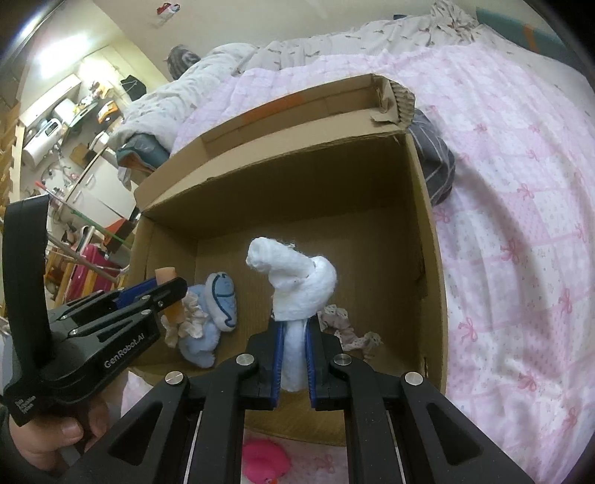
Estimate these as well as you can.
Next: the spot at column 202, row 75 or the point at column 298, row 276, which is closer to the camera?
The point at column 298, row 276
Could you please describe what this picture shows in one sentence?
A black gripper with blue-lined jaws holds a rolled white cloth over an open cardboard box on a bed with a pink-patterned cover, with a blue-and-white soft item and other small things in the box, another black gripper held by a hand at the left, and a cluttered room behind.
How far away from the viewer does the spot at column 432, row 131 sit? A rough figure will do. Say it as you would aloud.
Nineteen centimetres
What's the straight distance from the spot at column 132, row 98 over to the point at column 298, row 276? A rough figure will do. Say it as you would aloud.
Three hundred forty-eight centimetres
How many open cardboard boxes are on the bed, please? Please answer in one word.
One
